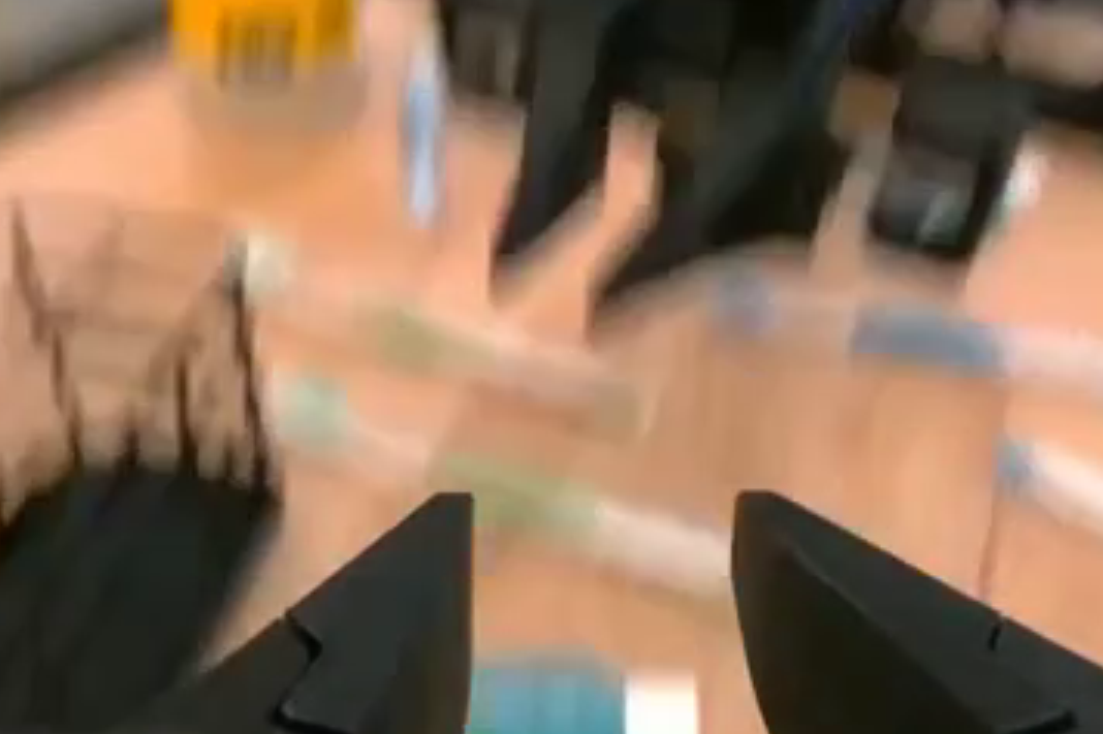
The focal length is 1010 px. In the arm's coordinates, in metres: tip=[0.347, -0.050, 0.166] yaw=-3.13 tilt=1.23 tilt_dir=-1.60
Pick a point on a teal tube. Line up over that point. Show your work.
Teal tube: pixel (556, 732)
Where the gripper would land: below the picture
Gap right in the picture: about 0.021 m
Gap up in the picture: about 0.064 m
Picture right, in the arm's axes = (cos(yaw), sin(yaw)) = (cos(-3.13), sin(-3.13)) = (-1.000, -0.012)
Picture up, in the arm's axes = (-sin(yaw), cos(yaw)) = (0.012, -1.000)
Move = gap right * picture right + gap up * picture up = 0.021 * (-1.000, -0.012) + 0.064 * (0.012, -1.000) = (-0.020, -0.064) m
New position = tip + move = (0.347, -0.050) + (-0.020, -0.064) = (0.327, -0.114) m
Distance to move = sqrt((-0.020)^2 + (-0.064)^2) = 0.067 m
Already lined up (within 0.02 m)? 0.067 >= 0.02, so no
